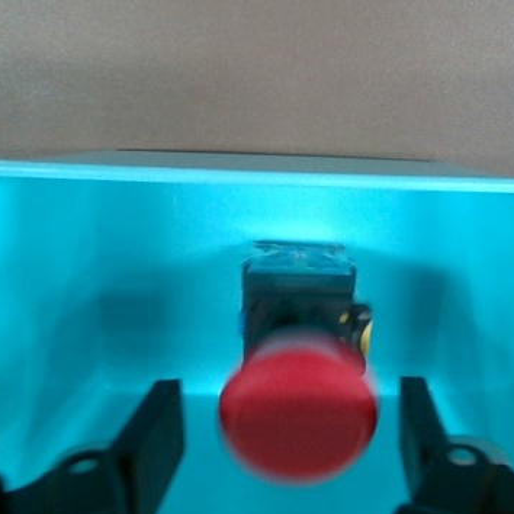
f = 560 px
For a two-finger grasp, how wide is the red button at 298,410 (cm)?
About 3.5 cm
